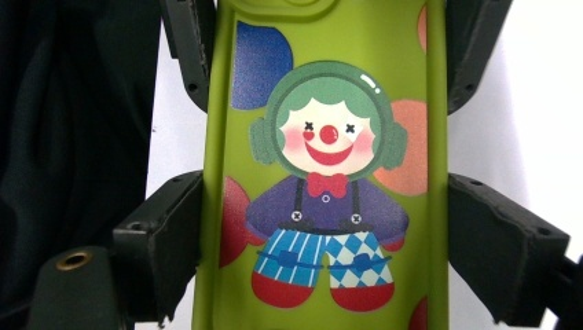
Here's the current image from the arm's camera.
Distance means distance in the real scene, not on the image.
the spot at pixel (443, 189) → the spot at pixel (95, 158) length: 243 millimetres
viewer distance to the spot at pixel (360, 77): 83 millimetres
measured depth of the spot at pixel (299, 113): 82 millimetres
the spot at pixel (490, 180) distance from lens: 170 millimetres
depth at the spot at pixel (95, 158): 228 millimetres
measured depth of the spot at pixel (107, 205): 236 millimetres
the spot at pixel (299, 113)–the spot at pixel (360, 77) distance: 20 millimetres
